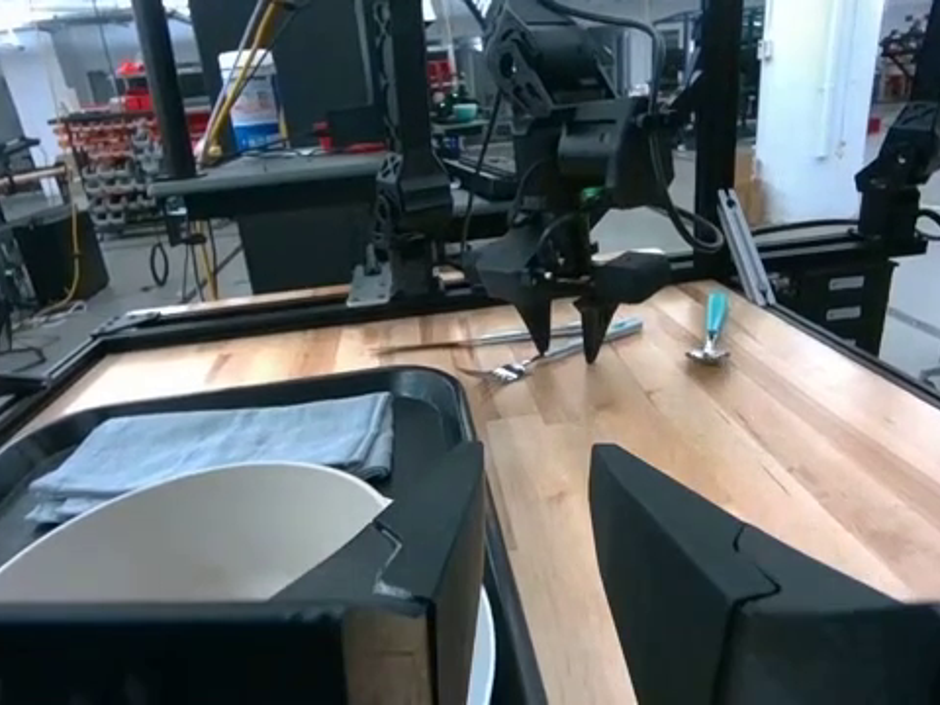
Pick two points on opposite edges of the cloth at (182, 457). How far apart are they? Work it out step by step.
Real span: about 24.9 cm
Edge pixels: (44, 476), (391, 429)
Apparent span = sqrt((391 - 44)^2 + (476 - 429)^2) = 350 px
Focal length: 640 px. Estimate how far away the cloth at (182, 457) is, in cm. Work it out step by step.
Distance from the camera = focal length * real span / apparent span = 640 * 24.9 / 350 = 45.5 cm
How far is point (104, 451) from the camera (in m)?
0.478
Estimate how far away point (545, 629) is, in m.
0.311
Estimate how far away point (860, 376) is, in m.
0.518
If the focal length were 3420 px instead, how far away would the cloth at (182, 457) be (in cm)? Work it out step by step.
Distance from the camera = focal length * real span / apparent span = 3420 * 24.9 / 350 = 243.3 cm
